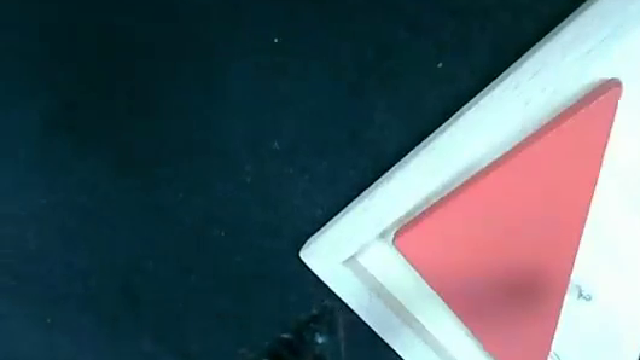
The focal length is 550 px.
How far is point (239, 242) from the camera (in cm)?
17.5
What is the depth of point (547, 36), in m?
0.13
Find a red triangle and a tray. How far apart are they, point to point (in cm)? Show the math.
Red triangle: pixel (519, 232), depth ≈ 15.4 cm
Tray: pixel (483, 123), depth ≈ 14.2 cm
Difference across the image ≈ 3.1 cm
Depth difference = 15.4 - 14.2 = 1.2 cm
Total distance = sqrt(difference across the image^2 + depth difference^2) = sqrt(3.1^2 + 1.2^2) = 3.3 cm
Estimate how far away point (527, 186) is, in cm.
14.7
